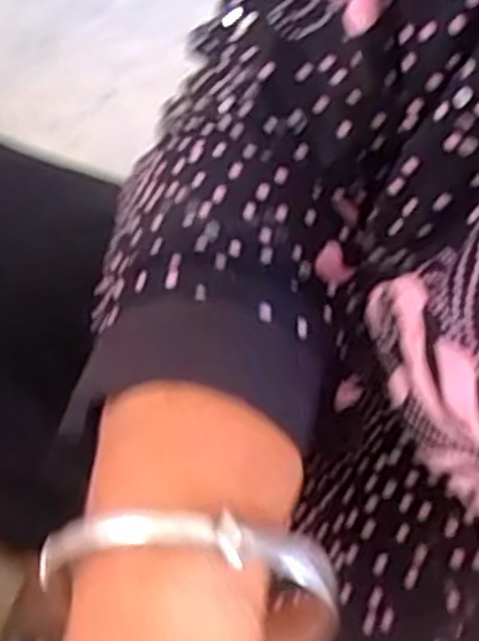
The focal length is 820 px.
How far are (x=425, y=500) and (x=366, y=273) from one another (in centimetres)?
6.9

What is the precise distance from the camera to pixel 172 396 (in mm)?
198

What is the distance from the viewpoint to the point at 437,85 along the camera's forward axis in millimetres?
213

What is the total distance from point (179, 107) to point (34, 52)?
806mm

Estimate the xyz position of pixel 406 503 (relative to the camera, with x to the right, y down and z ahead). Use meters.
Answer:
(0.049, 0.053, 0.262)

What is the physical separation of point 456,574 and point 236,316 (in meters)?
0.097

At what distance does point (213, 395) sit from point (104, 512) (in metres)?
0.038

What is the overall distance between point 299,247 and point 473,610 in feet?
0.349

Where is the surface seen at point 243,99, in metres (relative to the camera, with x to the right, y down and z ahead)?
(0.002, -0.070, 0.253)

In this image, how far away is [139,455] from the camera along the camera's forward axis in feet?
0.615

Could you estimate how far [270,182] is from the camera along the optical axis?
0.239 metres

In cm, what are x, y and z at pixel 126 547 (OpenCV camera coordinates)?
(-2.3, 4.4, 16.9)

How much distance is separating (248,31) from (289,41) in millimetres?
23

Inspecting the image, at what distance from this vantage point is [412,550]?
0.255 m

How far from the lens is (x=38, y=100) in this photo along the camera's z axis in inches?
37.62

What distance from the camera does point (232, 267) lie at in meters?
0.225

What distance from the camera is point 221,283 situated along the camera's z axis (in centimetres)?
22.1

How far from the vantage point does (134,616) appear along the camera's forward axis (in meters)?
0.161
